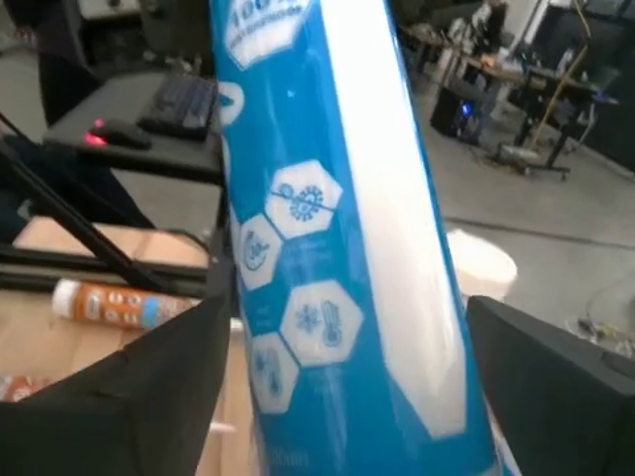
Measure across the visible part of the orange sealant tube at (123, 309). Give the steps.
Physical span ≈ 5.0 cm
Opposite edges: (121, 327), (127, 289)
Apparent span = sqrt((127 - 121)^2 + (327 - 289)^2) = 38 px
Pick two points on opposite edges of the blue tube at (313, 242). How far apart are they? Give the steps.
Physical span ≈ 5.1 cm
Opposite edges: (235, 252), (441, 226)
Apparent span = sqrt((441 - 235)^2 + (252 - 226)^2) = 208 px
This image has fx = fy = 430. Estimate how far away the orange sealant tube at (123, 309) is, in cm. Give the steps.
Distance from the camera = focal length * physical span / apparent span = 430 * 5.0 / 38 = 56.6 cm
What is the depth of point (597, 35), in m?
4.195
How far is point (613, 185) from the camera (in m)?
4.726
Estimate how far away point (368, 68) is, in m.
0.104
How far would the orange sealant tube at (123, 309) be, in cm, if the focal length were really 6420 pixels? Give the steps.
Distance from the camera = focal length * physical span / apparent span = 6420 * 5.0 / 38 = 844.7 cm
